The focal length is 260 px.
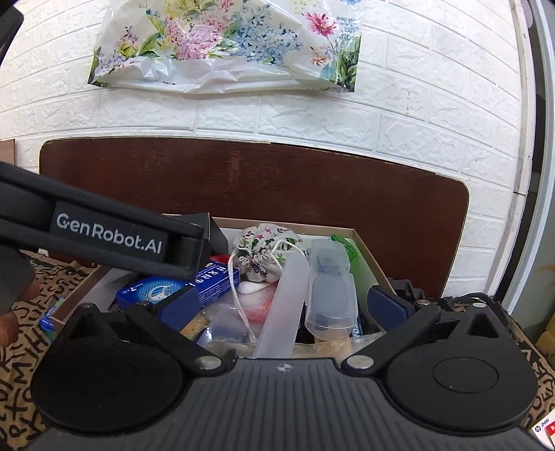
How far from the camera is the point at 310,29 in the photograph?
27.6cm

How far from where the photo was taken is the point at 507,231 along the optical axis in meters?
0.452

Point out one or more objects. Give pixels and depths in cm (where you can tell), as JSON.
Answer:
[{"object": "pouch", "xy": [265, 251], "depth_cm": 23.2}, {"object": "frosted strip", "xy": [286, 305]}, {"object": "clear bottle", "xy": [329, 295]}]

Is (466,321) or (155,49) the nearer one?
(466,321)

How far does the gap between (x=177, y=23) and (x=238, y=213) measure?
1.060 feet

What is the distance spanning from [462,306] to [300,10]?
549 millimetres

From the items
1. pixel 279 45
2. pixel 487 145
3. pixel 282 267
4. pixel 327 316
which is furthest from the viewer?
pixel 487 145

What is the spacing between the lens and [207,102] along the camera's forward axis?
0.365 metres

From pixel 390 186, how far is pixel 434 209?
97 millimetres

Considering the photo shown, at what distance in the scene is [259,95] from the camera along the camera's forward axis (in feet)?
1.204

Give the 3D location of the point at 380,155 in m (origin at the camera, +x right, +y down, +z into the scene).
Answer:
(0.160, -0.117, 0.403)

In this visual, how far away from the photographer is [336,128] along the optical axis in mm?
388

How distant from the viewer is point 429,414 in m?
0.035

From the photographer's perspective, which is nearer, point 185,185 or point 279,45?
point 279,45

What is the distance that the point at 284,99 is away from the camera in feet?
1.218

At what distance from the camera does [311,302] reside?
0.210 metres

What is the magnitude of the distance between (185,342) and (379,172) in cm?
37.0

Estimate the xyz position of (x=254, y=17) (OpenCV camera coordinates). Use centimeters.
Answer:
(-4.1, -28.6, 27.1)
